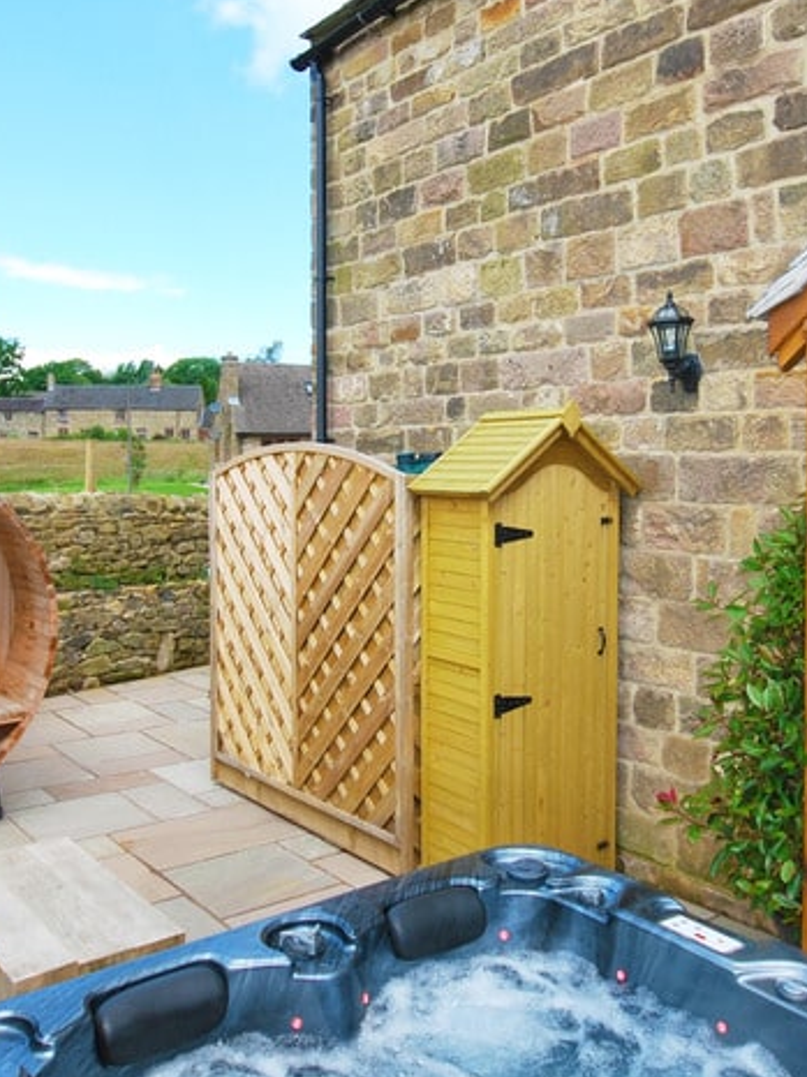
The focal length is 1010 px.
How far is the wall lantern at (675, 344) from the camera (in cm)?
375.2
